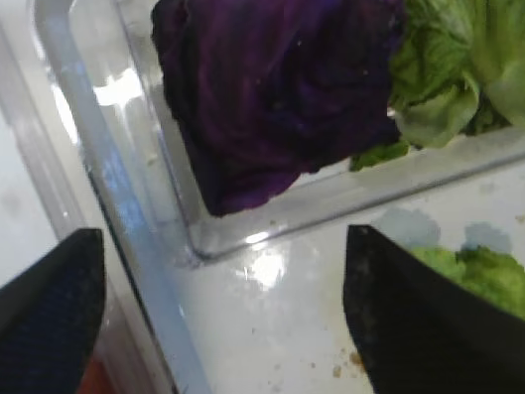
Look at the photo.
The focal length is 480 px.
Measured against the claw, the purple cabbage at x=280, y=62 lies right.
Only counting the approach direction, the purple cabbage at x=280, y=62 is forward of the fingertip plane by 3.3 in.
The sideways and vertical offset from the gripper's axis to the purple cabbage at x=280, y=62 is 0.9 in to the right and 1.3 in up.
